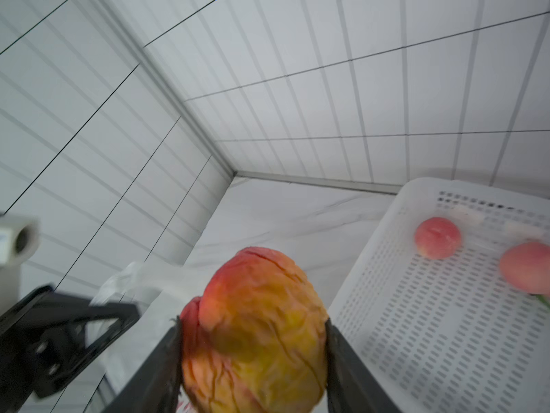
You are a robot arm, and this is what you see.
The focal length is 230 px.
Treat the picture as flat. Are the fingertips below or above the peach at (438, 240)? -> below
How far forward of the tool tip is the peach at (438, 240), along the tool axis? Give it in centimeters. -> 25.9 cm
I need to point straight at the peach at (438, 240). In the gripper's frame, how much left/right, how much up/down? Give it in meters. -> right 0.306 m, down 0.130 m
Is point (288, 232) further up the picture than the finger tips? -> yes
